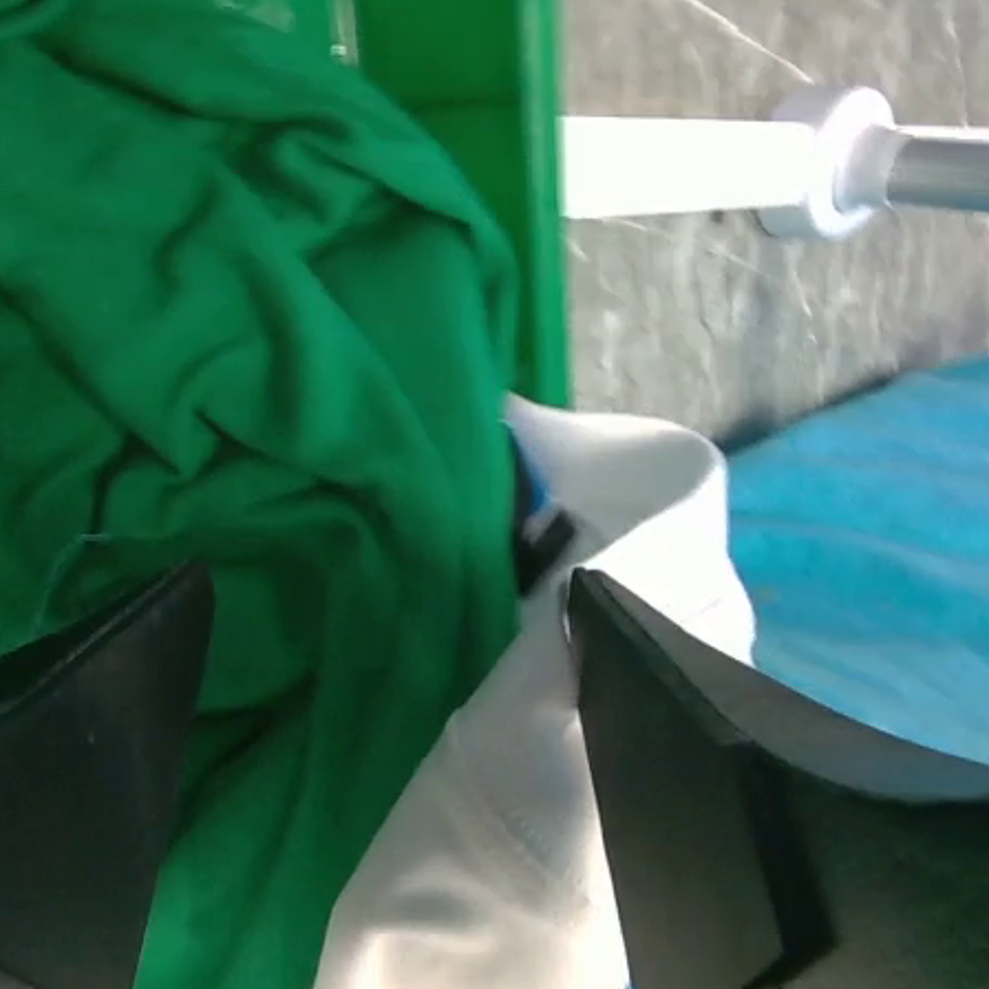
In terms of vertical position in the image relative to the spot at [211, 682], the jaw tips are further up.
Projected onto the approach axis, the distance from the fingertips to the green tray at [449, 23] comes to 120 millimeters.
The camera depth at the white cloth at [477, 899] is 139 millimeters.
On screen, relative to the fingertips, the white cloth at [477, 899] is lower.
